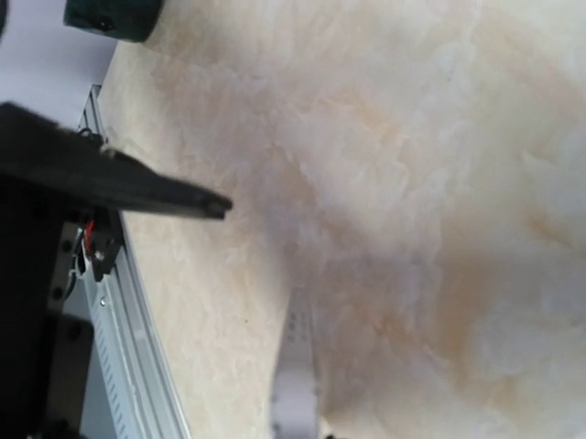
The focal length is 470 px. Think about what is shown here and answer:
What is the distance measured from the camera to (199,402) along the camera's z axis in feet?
0.965

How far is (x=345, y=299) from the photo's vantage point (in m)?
0.206

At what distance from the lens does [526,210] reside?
0.146m

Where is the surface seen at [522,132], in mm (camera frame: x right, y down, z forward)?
(81, -30, 149)

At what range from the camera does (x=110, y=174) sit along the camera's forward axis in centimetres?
12.3

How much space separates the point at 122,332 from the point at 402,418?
309mm

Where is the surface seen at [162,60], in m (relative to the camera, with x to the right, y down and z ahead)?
(-0.120, -0.151, 0.422)

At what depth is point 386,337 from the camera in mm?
186

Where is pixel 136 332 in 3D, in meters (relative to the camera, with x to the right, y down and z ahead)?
(-0.130, 0.097, 0.385)

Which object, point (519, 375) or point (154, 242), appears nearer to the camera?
point (519, 375)

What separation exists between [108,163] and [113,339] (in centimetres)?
34.8

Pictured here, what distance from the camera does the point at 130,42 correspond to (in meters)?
0.523

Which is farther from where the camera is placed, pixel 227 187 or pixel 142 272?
pixel 142 272

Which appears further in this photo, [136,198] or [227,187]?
[227,187]

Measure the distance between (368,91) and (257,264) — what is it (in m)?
0.113

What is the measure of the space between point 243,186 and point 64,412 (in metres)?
0.163

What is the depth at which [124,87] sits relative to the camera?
19.94 inches

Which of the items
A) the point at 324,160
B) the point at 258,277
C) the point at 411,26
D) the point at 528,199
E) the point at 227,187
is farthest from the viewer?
the point at 227,187

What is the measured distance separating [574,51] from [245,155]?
19.3cm

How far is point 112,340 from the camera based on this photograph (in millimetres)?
426

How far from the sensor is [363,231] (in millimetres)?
203

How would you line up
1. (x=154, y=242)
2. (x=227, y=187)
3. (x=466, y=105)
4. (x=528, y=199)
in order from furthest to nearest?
(x=154, y=242) → (x=227, y=187) → (x=466, y=105) → (x=528, y=199)

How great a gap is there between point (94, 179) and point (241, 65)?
0.205m
